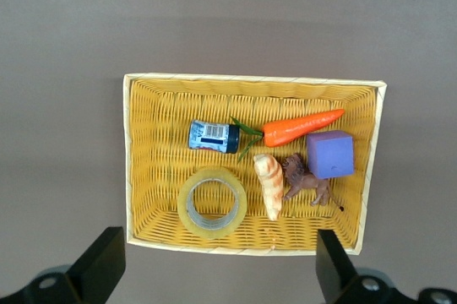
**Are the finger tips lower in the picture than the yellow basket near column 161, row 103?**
Yes.

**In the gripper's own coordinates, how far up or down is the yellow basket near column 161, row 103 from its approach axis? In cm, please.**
Move the gripper 4.0 centimeters up.

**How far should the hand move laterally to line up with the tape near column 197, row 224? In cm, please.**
Maybe 6.3 centimeters to the left.

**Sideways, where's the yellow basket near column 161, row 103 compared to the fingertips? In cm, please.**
It's 12.3 centimeters to the left.

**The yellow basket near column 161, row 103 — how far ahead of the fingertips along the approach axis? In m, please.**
Estimated 0.384 meters.

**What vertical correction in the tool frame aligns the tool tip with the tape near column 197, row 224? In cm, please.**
The gripper should go 15.0 centimeters down.

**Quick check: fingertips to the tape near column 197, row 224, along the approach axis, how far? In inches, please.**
Approx. 13.5 inches.

